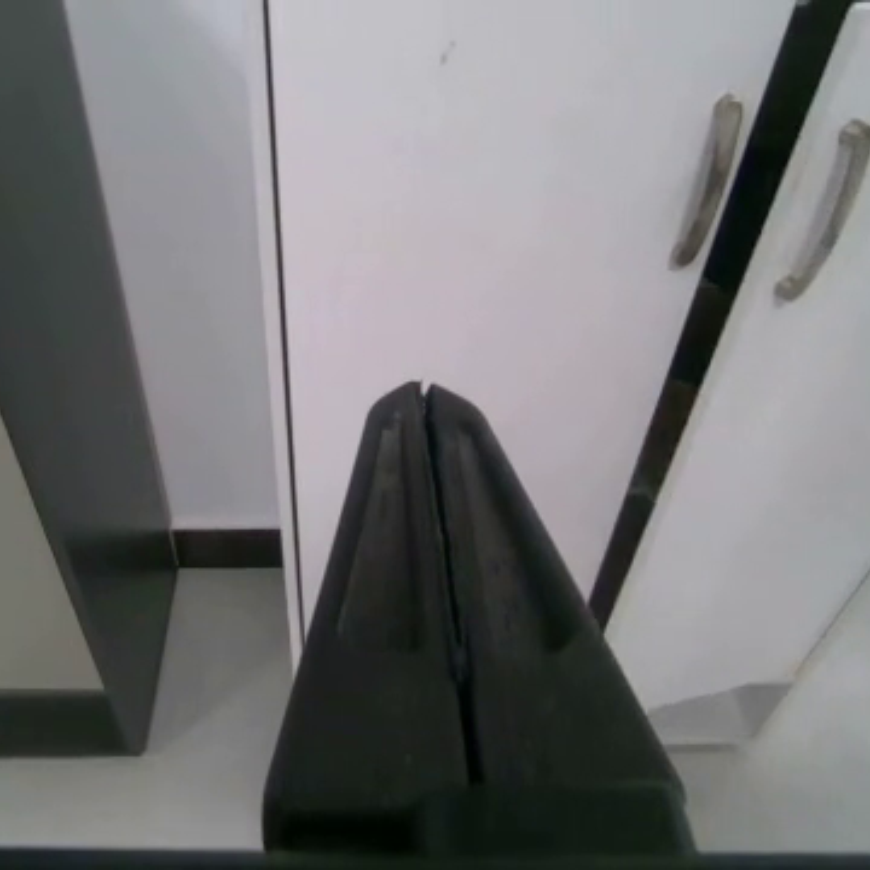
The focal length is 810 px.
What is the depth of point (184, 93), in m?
0.660
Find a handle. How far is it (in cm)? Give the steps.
Pixel: (731, 109)
Edges: (686, 265), (734, 98)
Span in pixels = sqrt((734 - 686)**2 + (265 - 98)**2) = 174 px
Real span ~ 8.8 cm
Depth = focal length * real span / span in pixels = 810 * 8.8 / 174 = 41.0 cm
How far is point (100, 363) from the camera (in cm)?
71.5
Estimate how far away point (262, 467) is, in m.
0.956
